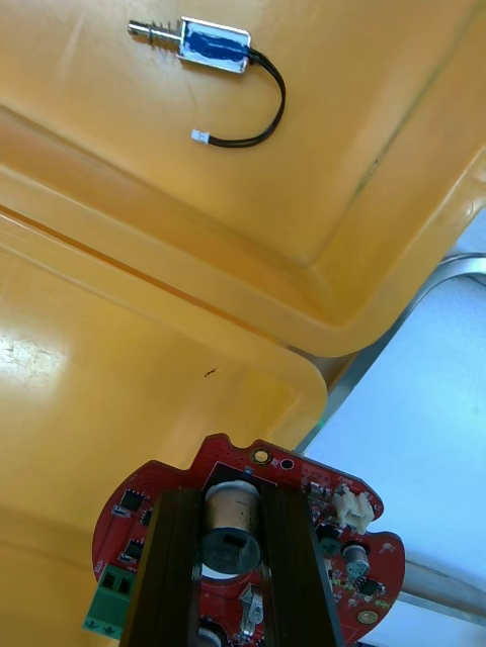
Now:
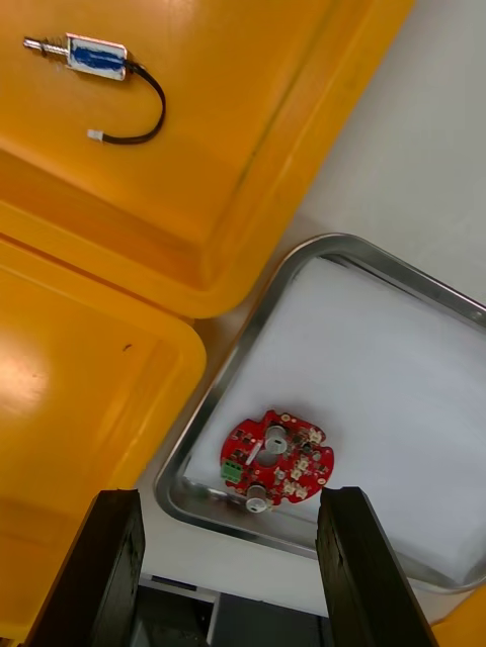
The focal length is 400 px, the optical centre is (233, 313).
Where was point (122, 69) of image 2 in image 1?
[243, 59]
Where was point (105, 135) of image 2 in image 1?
[212, 137]
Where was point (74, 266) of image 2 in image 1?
[188, 294]
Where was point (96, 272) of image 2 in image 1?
[216, 303]
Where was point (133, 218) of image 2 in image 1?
[231, 232]
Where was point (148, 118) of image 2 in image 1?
[260, 118]
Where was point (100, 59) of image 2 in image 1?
[219, 47]
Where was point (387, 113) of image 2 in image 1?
out of view
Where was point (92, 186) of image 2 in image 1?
[189, 195]
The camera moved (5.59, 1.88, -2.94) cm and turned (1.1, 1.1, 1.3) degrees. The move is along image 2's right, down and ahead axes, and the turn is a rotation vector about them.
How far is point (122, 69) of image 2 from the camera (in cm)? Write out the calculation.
In image 1: (243, 59)
Lens distortion: small
With the camera's turn undone = (243, 59) rotated by (-1.1, -1.1, -1.3) degrees = (230, 70)
Shift in x = 230 - 122 = 108 px
Pixels from centre = 230 - 233 = -3 px
Depth = (focal length · move right - pixels from centre · move ahead) / shift = (400 · 5.59 - (-3) · (-2.94)) / 108 = (2236 - 8.82) / 108 = 2227.18 / 108 = 20.6 cm
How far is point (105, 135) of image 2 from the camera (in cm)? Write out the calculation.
In image 1: (212, 137)
Lens distortion: small
With the camera's turn undone = (212, 137) rotated by (-1.1, -1.1, -1.3) degrees = (201, 146)
Shift in x = 201 - 105 = 96 px
Pixels from centre = 201 - 233 = -32 px
Depth = (focal length · move right - pixels from centre · move ahead) / shift = (400 · 5.59 - (-32) · (-2.94)) / 96 = (2236 - 94.08) / 96 = 2141.92 / 96 = 22.3 cm
